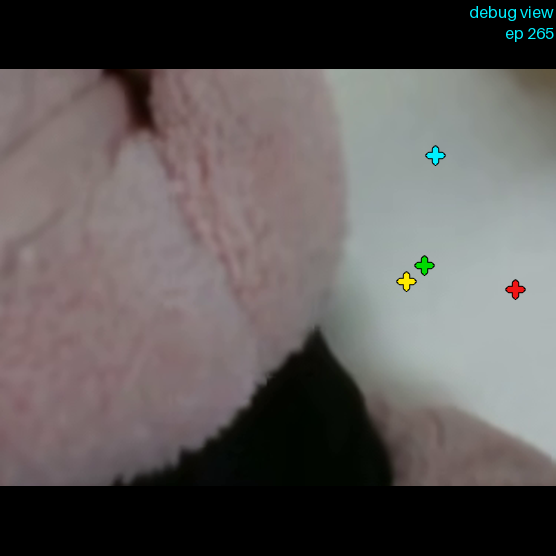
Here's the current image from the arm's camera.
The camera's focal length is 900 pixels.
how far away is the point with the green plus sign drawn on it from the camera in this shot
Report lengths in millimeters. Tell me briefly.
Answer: Roughly 140 millimetres from the viewpoint.
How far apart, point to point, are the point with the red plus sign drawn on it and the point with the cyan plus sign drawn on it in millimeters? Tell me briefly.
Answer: Roughly 25 millimetres.
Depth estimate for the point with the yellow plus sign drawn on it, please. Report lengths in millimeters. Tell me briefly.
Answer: Approximately 140 millimetres.
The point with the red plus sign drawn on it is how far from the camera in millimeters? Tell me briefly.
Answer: That's 143 millimetres.
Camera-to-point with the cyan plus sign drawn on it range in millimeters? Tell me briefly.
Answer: 135 millimetres or so.
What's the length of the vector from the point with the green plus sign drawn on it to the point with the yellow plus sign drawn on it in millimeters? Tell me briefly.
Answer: ~4 millimetres
